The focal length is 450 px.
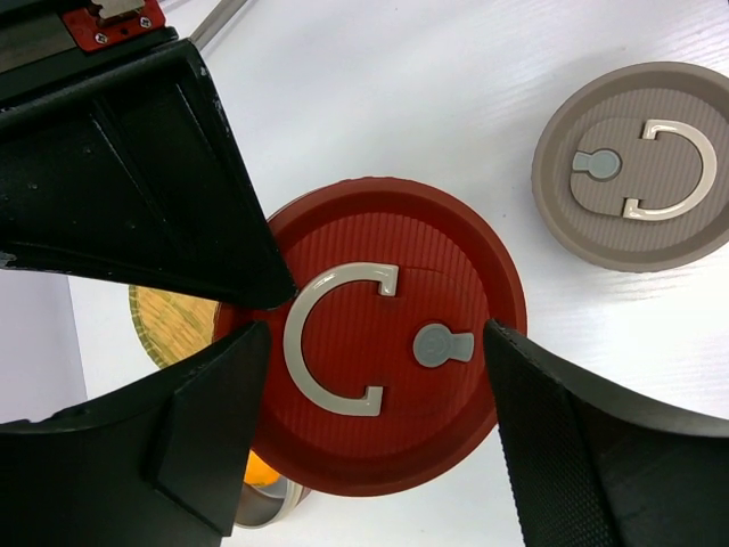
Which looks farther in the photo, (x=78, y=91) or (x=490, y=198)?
(x=490, y=198)

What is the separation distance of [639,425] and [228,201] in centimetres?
10.9

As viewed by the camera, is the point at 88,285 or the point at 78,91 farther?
the point at 88,285

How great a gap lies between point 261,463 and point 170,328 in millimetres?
179

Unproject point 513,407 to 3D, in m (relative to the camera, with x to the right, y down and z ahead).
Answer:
(0.037, 0.034, 0.114)

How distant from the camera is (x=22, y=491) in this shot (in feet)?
0.169

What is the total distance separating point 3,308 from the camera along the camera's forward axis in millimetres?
512

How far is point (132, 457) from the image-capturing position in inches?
2.66

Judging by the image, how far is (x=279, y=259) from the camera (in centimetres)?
14.2

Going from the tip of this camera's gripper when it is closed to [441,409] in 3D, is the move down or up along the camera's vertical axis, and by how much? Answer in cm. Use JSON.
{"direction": "down", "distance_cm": 3.2}

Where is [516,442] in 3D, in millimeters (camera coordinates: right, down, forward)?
(37, 42, 112)

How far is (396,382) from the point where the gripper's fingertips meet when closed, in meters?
0.027

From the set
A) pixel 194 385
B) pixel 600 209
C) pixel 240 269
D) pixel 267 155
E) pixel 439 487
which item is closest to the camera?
pixel 194 385

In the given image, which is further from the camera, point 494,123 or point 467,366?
point 494,123

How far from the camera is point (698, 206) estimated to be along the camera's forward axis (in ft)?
0.778

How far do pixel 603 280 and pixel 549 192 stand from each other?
89 millimetres

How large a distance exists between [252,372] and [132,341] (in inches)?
18.31

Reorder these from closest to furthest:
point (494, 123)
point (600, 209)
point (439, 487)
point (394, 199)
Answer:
1. point (394, 199)
2. point (600, 209)
3. point (494, 123)
4. point (439, 487)

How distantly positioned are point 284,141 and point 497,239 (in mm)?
305

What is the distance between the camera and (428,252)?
165 mm

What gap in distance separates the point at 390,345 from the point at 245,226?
2.67 inches

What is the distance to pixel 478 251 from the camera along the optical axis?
0.165 metres

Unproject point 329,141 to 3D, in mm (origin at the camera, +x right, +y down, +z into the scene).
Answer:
(-36, -118, 397)

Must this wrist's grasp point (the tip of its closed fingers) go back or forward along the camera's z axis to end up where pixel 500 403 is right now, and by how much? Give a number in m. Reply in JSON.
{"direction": "back", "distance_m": 0.022}

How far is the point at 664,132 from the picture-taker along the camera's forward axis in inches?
9.45

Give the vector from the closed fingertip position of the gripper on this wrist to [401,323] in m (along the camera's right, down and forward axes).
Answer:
(0.010, -0.001, 0.014)

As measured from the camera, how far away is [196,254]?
126 millimetres
